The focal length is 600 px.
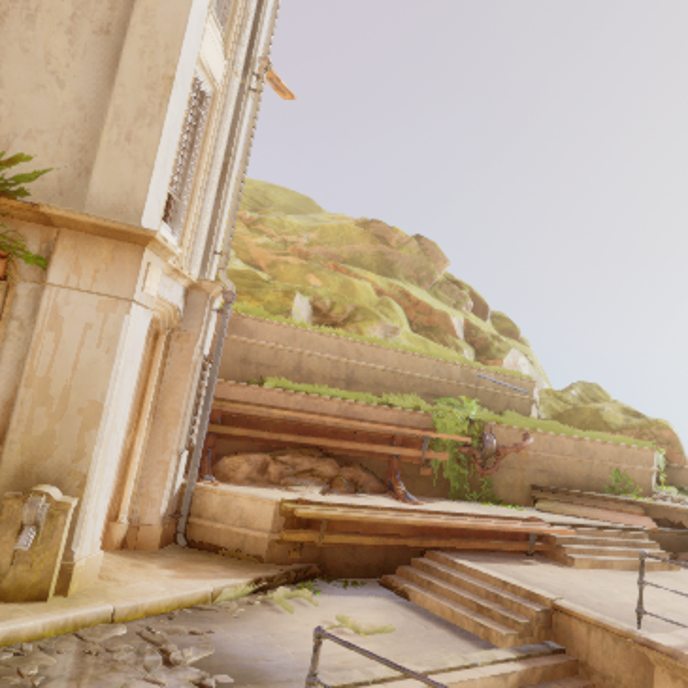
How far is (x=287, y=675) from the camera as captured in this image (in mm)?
6553

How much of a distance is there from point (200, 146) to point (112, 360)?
4646 millimetres

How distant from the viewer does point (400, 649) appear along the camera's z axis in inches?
299

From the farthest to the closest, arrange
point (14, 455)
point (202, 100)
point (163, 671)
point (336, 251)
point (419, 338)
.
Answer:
point (336, 251) > point (419, 338) > point (202, 100) > point (14, 455) > point (163, 671)

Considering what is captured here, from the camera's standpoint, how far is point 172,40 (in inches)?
346

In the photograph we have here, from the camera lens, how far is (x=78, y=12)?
28.4ft

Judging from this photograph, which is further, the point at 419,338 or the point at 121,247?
the point at 419,338

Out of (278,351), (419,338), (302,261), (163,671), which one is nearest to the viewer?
(163,671)

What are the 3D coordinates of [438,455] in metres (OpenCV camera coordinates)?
(2.26, 2.57, 13.78)

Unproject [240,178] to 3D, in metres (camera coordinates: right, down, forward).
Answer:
(-1.81, -3.08, 11.61)

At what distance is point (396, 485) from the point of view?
13.3 meters

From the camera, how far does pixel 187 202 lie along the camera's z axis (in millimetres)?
10844

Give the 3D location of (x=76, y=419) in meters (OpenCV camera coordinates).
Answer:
(-3.16, 0.91, 8.00)

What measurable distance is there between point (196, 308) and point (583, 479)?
10737mm

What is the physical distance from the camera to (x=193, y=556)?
33.9ft

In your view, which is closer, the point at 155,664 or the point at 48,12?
the point at 155,664

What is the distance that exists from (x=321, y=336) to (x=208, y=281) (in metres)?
4.44

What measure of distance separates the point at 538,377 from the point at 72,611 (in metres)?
23.2

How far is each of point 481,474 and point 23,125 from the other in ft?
36.7

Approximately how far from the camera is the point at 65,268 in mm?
8101

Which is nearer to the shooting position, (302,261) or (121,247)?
(121,247)

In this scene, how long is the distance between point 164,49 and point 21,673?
754 cm

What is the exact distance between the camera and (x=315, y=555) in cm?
1062
